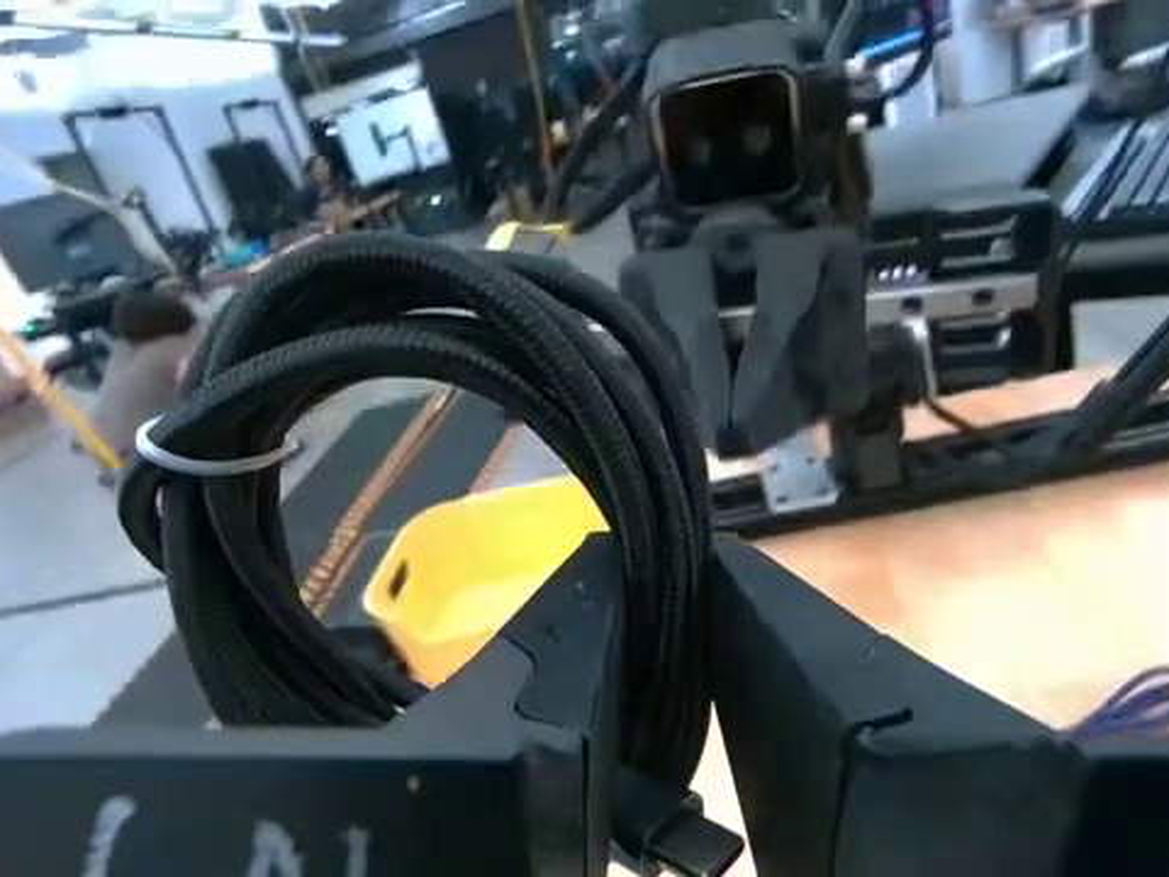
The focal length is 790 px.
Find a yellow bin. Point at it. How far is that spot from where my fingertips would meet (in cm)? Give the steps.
Where the fingertips would meet: at (661, 584), depth ~ 11.0 cm
Yellow bin: at (480, 546), depth ~ 62.4 cm
Ahead = object depth - fingertip depth = 62.4 - 11.0 = 51.4 cm
Right of the fingertips ~ -9.5 cm
Down from the fingertips ~ 6.1 cm
Straight-line distance = sqrt(ahead**2 + right**2 + down**2) = sqrt(51.4**2 + (-9.5)**2 + 6.1**2) = 52.6 cm
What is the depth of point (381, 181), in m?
5.499
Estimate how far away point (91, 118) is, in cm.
444.8
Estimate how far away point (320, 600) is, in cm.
248.5
